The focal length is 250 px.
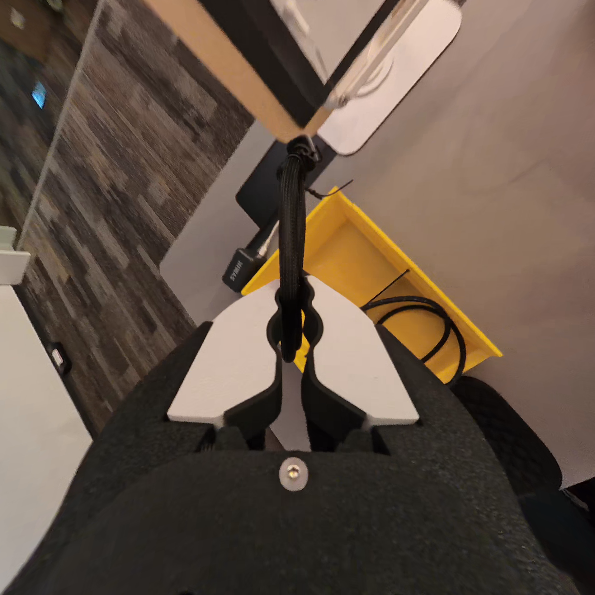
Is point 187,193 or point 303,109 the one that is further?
point 187,193

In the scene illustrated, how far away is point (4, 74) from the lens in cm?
230.7

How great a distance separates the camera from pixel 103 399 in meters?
2.054

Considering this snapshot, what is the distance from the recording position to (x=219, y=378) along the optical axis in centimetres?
7.3

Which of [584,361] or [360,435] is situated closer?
[360,435]

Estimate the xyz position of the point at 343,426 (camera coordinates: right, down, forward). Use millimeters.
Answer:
(12, 35, 68)

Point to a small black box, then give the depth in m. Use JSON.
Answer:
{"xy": [237, 271], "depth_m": 0.456}

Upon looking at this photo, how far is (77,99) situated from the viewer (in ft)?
6.173

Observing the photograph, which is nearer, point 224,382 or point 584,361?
point 224,382

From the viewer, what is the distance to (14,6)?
174.3cm

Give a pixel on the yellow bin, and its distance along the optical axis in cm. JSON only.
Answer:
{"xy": [354, 257], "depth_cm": 42.8}

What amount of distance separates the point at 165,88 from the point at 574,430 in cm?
219.3

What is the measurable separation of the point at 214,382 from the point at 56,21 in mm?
3347

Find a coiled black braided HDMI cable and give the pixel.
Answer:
[290,225]

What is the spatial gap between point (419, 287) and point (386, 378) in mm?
329

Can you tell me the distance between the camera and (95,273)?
1964mm

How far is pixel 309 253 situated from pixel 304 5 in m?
0.288

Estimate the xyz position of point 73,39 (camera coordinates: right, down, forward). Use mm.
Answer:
(-1656, -1905, 1837)

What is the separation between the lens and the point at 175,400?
0.218ft

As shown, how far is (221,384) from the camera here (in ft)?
0.233
